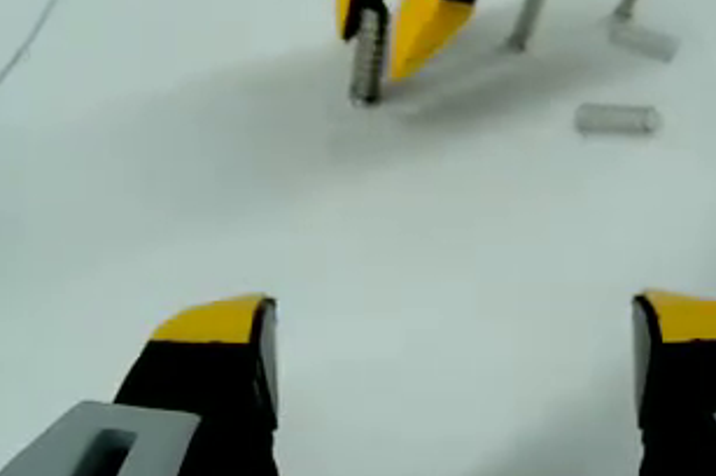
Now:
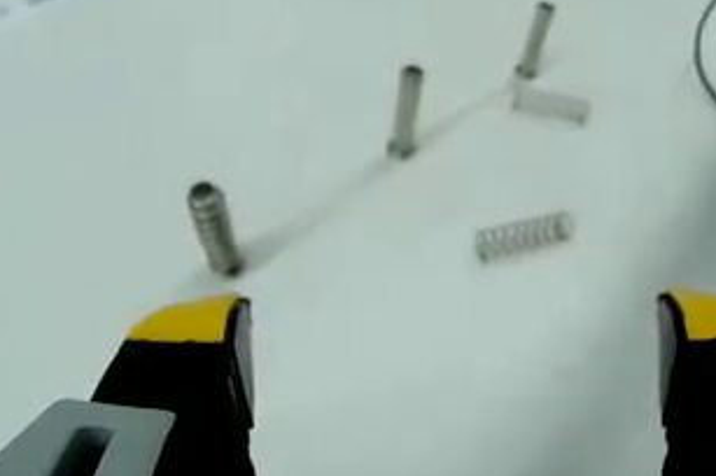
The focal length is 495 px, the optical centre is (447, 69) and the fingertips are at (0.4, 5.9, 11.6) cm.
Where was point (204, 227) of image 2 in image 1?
[367, 41]
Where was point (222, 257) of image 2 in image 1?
[367, 81]
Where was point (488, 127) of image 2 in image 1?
[591, 44]
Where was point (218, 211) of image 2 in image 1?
[383, 35]
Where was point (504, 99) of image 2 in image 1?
[603, 30]
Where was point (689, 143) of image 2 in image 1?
out of view
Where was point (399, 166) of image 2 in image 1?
[516, 58]
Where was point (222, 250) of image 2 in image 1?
[372, 73]
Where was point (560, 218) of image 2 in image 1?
[649, 113]
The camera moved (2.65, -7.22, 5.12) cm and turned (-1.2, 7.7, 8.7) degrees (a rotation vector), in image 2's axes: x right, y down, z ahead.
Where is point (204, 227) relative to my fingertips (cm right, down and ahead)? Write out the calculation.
Match in image 1: (367, 41)
Lens distortion: too large to triangulate
Estimated depth ≈ 17.2 cm
Right of the camera ≈ -9.6 cm
Down from the camera ≈ 6.3 cm
Offset = (right, down, depth) − fingertips = (-9.6, 6.3, 17.2) − (0.4, 5.9, 11.6) = (-10.0, 0.4, 5.6) cm
If I closed now, would that point be between the fingertips? no
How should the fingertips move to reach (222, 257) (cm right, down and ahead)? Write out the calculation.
Match in image 1: (367, 81)
Lens distortion: too large to triangulate
Estimated depth ≈ 18.8 cm
Right of the camera ≈ -9.8 cm
Down from the camera ≈ 8.2 cm
Offset = (right, down, depth) − fingertips = (-9.8, 8.2, 18.8) − (0.4, 5.9, 11.6) = (-10.2, 2.3, 7.2) cm
If I closed now, would that point be between the fingertips? no
